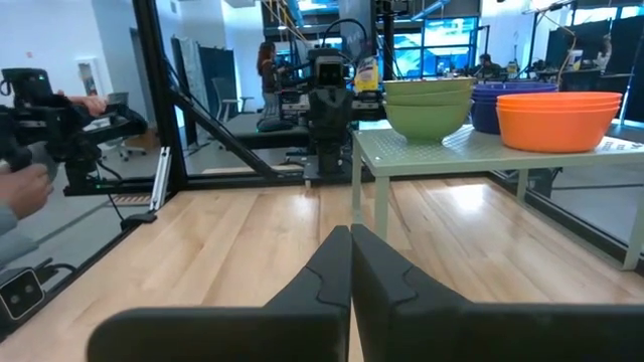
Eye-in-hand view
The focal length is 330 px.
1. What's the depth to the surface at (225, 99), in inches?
162.5 in
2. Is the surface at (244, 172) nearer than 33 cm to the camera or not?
No
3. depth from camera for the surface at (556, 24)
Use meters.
3.374 m
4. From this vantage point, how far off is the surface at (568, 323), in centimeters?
3.6 cm
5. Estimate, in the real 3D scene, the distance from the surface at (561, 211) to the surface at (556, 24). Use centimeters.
391.7 cm
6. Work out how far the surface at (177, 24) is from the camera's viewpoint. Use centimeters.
399.1 cm
